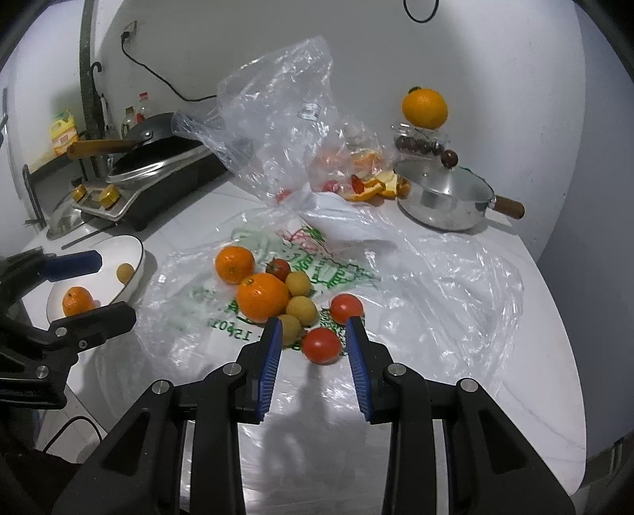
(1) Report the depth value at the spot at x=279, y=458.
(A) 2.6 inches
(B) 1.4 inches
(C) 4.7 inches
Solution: (C)
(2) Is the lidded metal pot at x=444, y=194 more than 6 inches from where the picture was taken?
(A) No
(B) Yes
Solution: (B)
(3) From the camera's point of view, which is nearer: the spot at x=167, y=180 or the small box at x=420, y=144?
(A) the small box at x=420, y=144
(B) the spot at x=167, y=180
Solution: (B)
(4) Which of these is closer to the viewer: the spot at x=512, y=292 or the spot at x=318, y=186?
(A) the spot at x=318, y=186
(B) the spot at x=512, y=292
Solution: (B)
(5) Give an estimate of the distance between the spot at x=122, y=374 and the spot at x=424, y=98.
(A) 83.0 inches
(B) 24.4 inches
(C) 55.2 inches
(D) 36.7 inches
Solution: (B)
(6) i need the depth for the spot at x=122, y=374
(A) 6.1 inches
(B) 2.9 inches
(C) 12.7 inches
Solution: (A)
